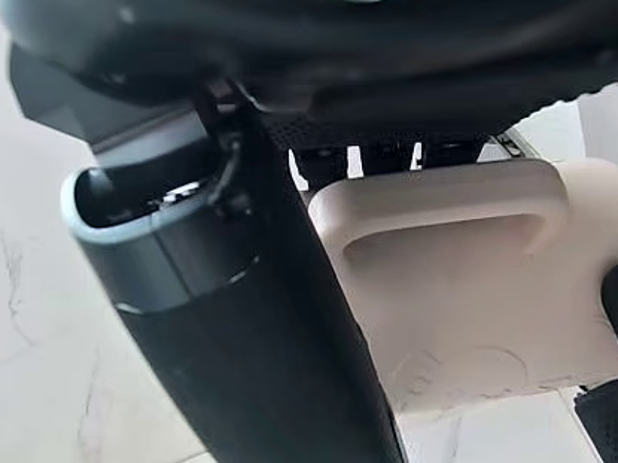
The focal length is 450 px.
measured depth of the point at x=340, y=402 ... 3 in
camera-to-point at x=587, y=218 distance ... 4 in
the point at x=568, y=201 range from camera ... 4 in
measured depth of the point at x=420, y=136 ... 3 in
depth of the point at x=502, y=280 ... 5 in
